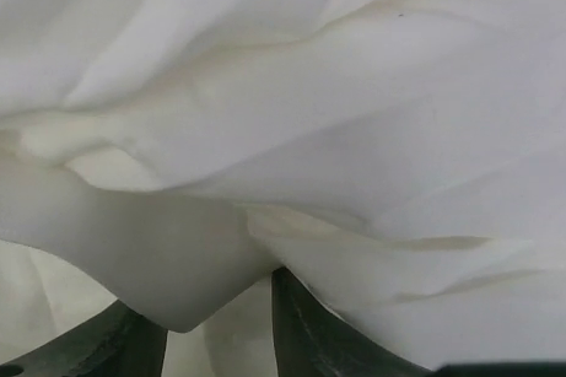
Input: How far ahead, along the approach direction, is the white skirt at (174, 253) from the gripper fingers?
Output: 0.005 meters
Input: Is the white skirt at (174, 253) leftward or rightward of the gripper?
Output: Left
